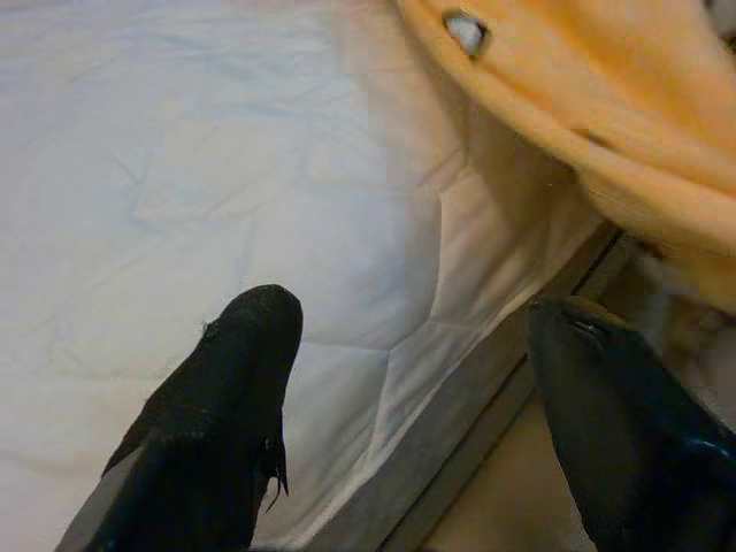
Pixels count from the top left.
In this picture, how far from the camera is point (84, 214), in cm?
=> About 31.9 cm.
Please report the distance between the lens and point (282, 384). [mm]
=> About 89 mm.
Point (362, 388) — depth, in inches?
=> About 10.9 in.
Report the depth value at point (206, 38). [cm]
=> About 41.5 cm.
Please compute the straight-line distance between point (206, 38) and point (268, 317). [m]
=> About 0.418 m.
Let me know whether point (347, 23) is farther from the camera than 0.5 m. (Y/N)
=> N.
